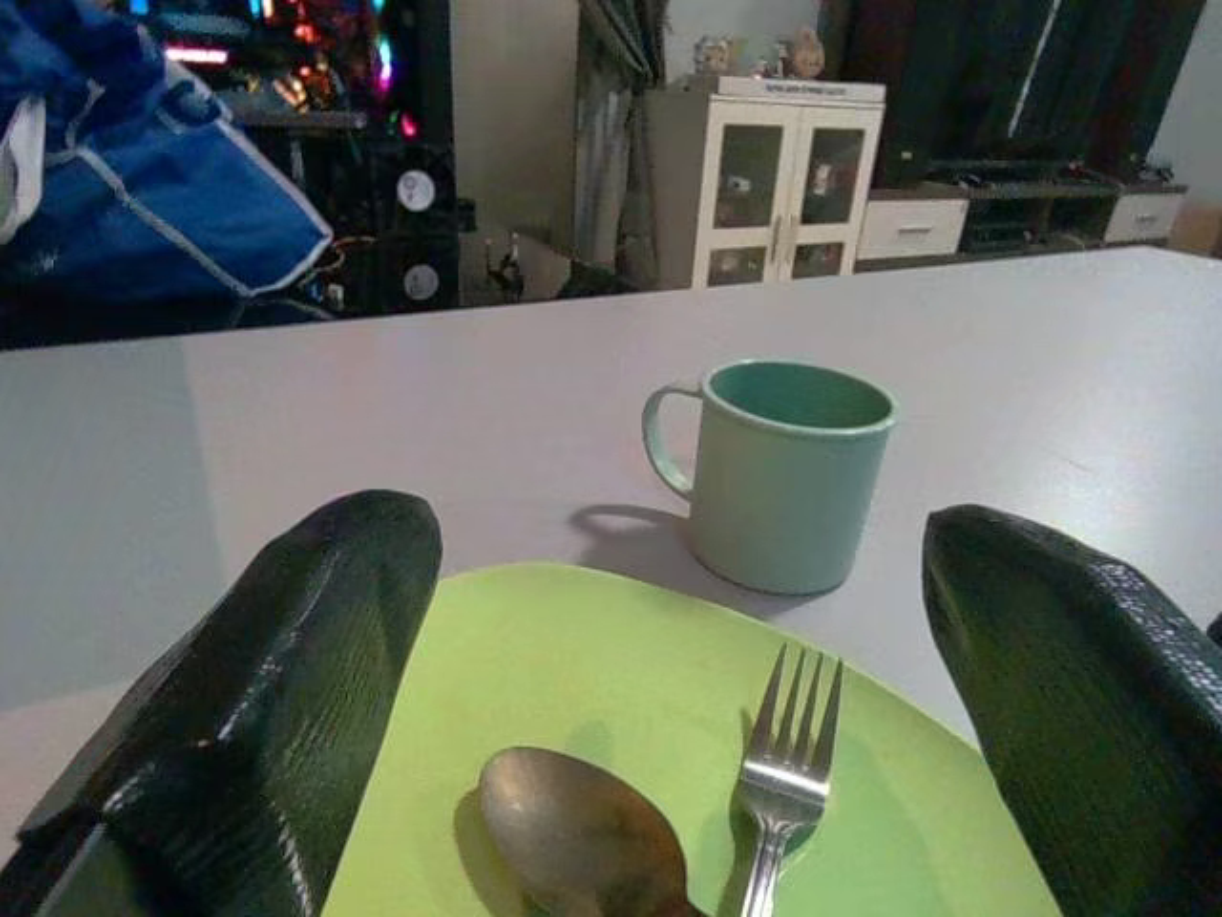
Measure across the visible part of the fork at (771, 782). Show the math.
Physical span ≈ 2.7 cm
Edge pixels: (738, 779), (829, 789)
Span in the image = sqrt((829 - 738)^2 + (789 - 779)^2) = 92 px
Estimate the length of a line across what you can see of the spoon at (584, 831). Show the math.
Physical span ≈ 4.8 cm
Edge pixels: (491, 831), (673, 831)
Span in the image = 673 - 491 = 182 px
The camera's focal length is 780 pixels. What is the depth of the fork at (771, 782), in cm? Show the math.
Distance = focal length * physical span / span in the image = 780 * 2.7 / 92 = 22.9 cm
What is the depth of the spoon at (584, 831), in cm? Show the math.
Distance = focal length * physical span / span in the image = 780 * 4.8 / 182 = 20.6 cm
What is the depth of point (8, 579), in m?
0.312
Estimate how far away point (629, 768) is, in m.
0.233
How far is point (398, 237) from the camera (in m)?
1.001
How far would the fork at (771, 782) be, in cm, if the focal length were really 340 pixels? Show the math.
Distance = focal length * physical span / span in the image = 340 * 2.7 / 92 = 10.0 cm
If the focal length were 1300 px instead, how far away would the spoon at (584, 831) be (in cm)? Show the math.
Distance = focal length * physical span / span in the image = 1300 * 4.8 / 182 = 34.3 cm
